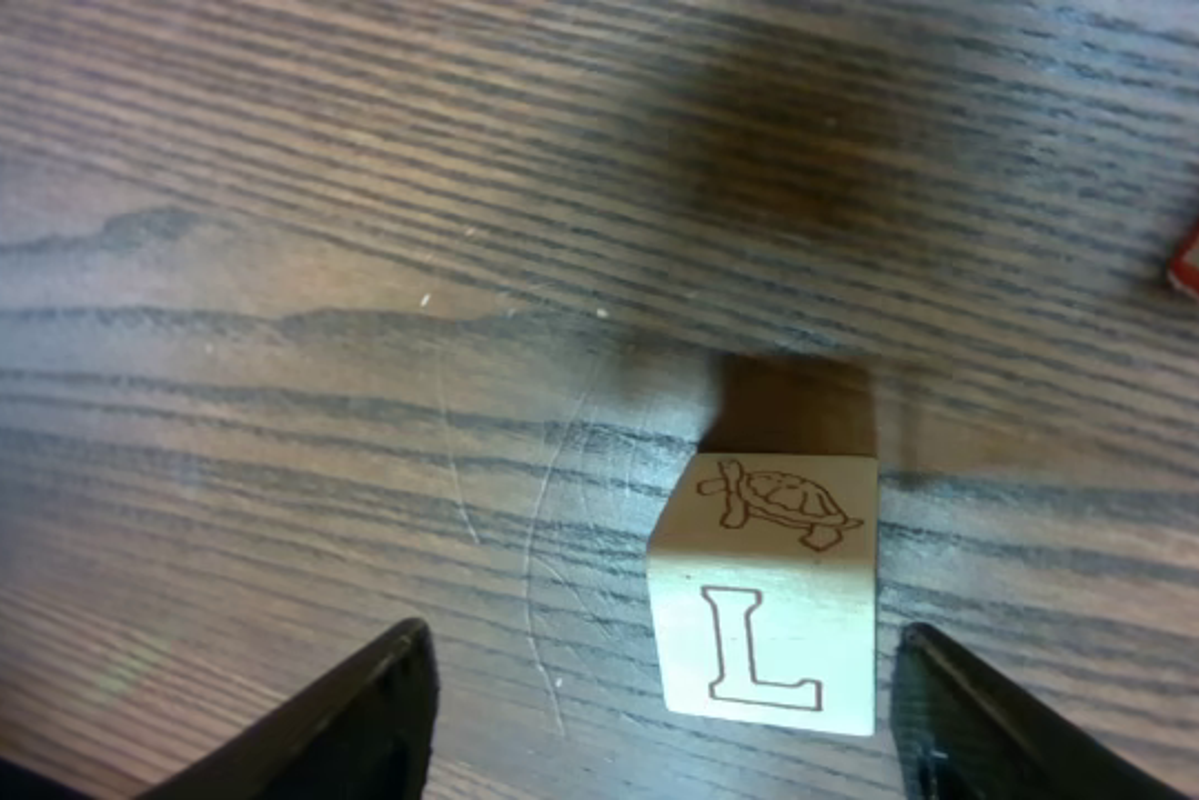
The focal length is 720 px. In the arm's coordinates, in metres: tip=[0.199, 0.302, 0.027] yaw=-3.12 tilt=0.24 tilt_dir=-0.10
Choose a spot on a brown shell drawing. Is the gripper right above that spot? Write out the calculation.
Brown shell drawing: at (784, 498)
Where the gripper would land: (671, 630)
Error right in the picture ≈ 0.013 m
Error up in the picture ≈ 0.014 m
Picture right, in the arm's axes = (cos(yaw), sin(yaw)) = (cos(-3.12), sin(-3.12)) = (-1.000, -0.022)
Picture up, in the arm's axes = (-sin(yaw), cos(yaw)) = (0.022, -1.000)
Move = error right × picture right + error up × picture up = 0.013 × (-1.000, -0.022) + 0.014 × (0.022, -1.000) = (-0.013, -0.014) m
Goal = tip + move = (0.199, 0.302) + (-0.013, -0.014) = (0.186, 0.288) m
Distance to move = √((-0.013)² + (-0.014)²) = 0.019 m
Lined up (within 0.02 m)? 0.019 < 0.02, so yes
